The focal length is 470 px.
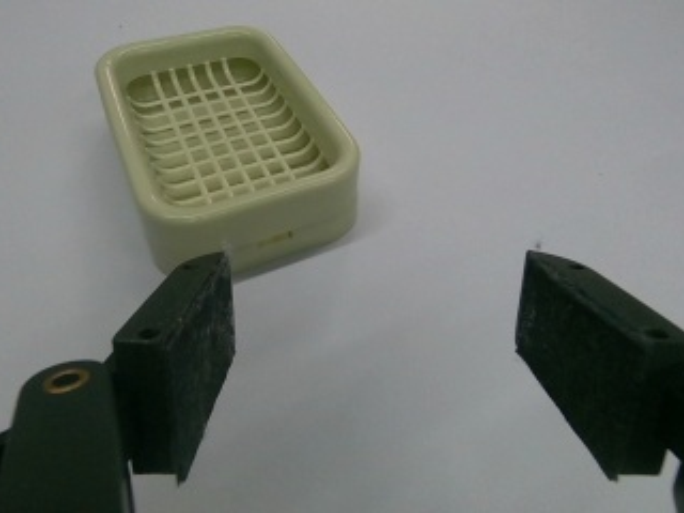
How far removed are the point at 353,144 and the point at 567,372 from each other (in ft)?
0.391

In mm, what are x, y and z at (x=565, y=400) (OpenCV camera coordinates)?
(41, 27, 87)

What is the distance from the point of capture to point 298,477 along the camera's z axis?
0.134 metres

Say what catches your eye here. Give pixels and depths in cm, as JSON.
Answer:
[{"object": "soap dish", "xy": [227, 137], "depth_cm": 20.0}]

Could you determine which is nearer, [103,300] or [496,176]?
[103,300]

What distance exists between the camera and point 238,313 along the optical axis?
0.545 feet

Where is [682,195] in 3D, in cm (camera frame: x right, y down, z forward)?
(16.2, -2.9, 22.5)

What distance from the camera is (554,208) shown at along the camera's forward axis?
0.212 meters

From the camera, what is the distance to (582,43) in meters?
0.312

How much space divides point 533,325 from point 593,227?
0.133 meters

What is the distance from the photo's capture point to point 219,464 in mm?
134

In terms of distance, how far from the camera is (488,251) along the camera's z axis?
0.634ft

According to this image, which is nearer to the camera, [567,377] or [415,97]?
[567,377]

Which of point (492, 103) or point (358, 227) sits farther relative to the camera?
point (492, 103)

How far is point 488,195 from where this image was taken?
0.701 feet

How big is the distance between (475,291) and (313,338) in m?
0.066

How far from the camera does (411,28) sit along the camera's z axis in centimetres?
30.6

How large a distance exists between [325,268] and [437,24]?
0.717 feet
